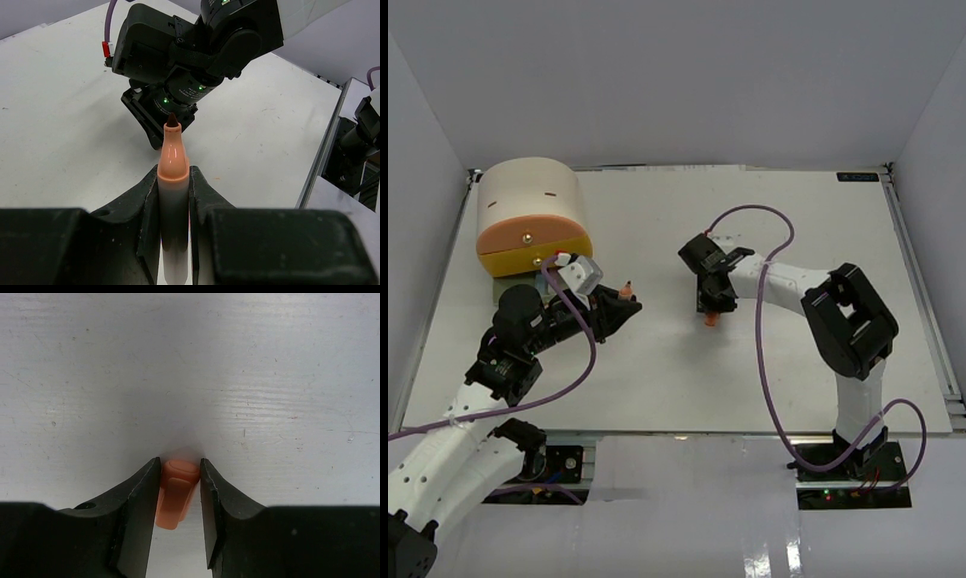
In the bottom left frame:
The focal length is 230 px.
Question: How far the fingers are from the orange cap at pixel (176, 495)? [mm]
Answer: 19 mm

